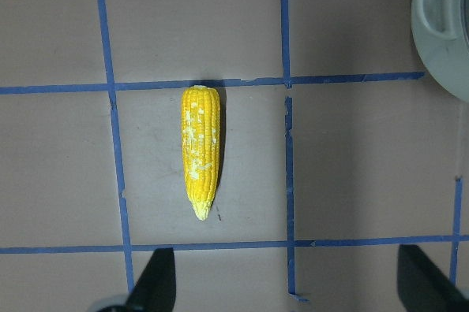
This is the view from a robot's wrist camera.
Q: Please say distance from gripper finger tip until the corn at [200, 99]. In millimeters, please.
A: The corn at [200, 99] lies roughly 314 mm from the fingertips.
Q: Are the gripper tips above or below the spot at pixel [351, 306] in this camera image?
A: The gripper tips appear above the spot at pixel [351, 306] in the camera image.
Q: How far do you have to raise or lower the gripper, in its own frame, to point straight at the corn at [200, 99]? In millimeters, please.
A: The up/down offset of the corn at [200, 99] from the tool axis, in the end effector's frame, is 55 mm up.
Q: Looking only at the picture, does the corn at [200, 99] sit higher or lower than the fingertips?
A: The corn at [200, 99] is higher in the picture.
